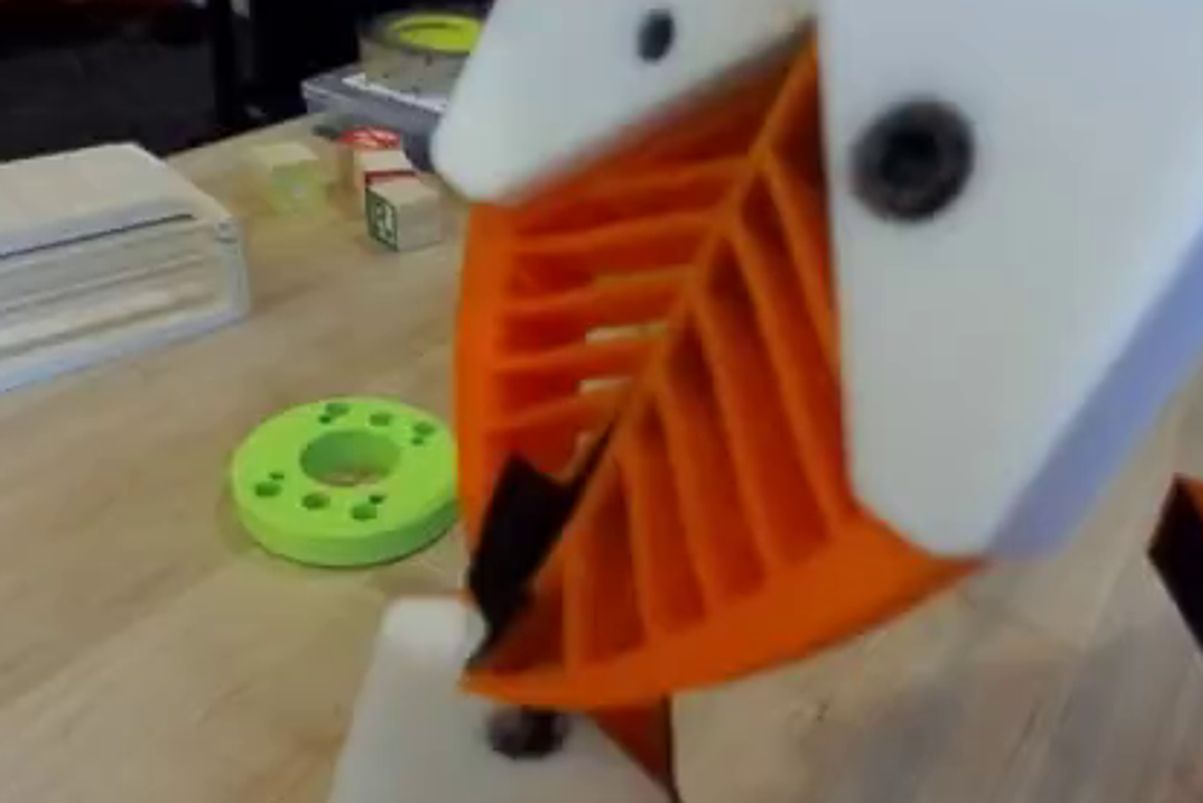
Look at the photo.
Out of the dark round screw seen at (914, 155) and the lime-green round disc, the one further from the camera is the lime-green round disc.
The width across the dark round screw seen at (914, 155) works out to 1.2 cm.
